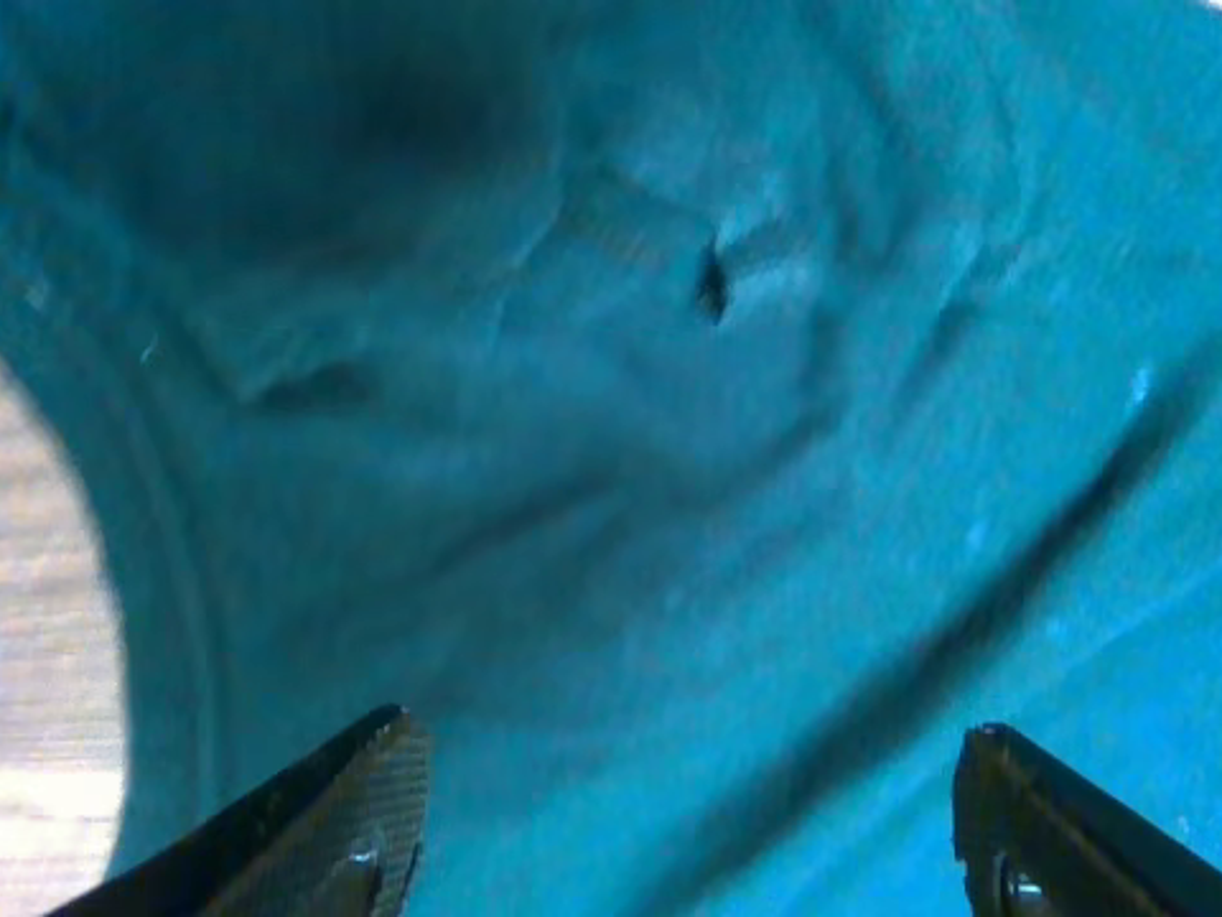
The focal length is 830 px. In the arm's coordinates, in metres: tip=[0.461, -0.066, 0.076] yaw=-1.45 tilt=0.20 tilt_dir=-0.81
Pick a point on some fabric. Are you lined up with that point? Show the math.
Fabric: pixel (726, 390)
Going straight down, the gripper lands at: (631, 498)
Offset right in the image ≈ 0.019 m
Offset up in the image ≈ 0.022 m
Image right, in the arm's axes = (cos(yaw), sin(yaw)) = (cos(-1.45), sin(-1.45)) = (0.121, -0.993)
Image up, in the arm's axes = (-sin(yaw), cos(yaw)) = (0.993, 0.121)
Move = offset right × image right + offset up × image up = 0.019 × (0.121, -0.993) + 0.022 × (0.993, 0.121) = (0.024, -0.016) m
New position = tip + move = (0.461, -0.066) + (0.024, -0.016) = (0.485, -0.082) m
Distance to move = √(0.024² + (-0.016)²) = 0.029 m
Lined up (within 0.02 m)? 0.029 ≥ 0.02, so no
